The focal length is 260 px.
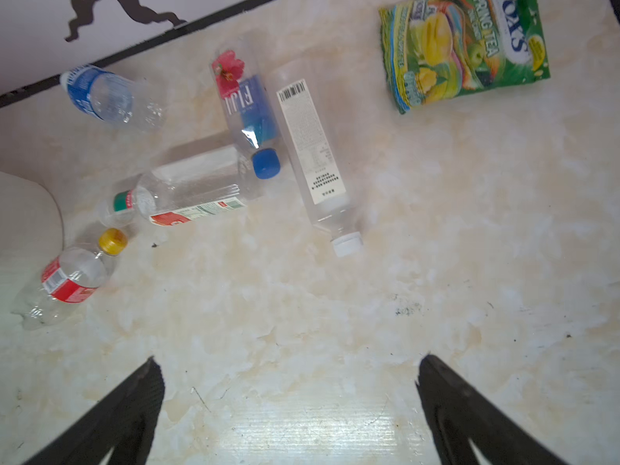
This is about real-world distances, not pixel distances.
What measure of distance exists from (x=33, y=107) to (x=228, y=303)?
1.595 feet

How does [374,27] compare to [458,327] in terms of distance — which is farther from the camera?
[374,27]

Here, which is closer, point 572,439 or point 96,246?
point 572,439

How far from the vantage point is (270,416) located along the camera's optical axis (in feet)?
1.003

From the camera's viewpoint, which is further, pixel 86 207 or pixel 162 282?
pixel 86 207

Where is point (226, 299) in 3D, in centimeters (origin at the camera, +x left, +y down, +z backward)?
(10.7, 7.8, -32.7)

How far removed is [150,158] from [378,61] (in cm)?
33.5

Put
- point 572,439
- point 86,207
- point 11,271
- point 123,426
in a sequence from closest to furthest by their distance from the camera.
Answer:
point 123,426
point 572,439
point 11,271
point 86,207

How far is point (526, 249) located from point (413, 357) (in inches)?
5.98

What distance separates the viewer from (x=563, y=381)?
0.269 metres

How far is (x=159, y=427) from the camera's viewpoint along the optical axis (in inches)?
12.79

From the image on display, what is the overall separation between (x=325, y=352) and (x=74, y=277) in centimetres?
31.5

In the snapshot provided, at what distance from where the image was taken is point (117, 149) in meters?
0.377

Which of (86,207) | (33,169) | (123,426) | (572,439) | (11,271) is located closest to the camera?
(123,426)

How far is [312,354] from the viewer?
1.000 ft

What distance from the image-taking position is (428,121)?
0.309 metres

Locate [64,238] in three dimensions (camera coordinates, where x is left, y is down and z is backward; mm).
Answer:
(377, 8, -377)

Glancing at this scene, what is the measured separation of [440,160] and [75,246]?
46.2cm

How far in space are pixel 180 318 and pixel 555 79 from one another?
1.632ft

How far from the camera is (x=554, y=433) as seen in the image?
0.266 m

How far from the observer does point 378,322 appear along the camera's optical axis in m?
0.298

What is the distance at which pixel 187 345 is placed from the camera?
32.9 cm

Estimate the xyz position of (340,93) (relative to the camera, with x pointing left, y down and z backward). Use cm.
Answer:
(-3.8, -16.4, -32.9)
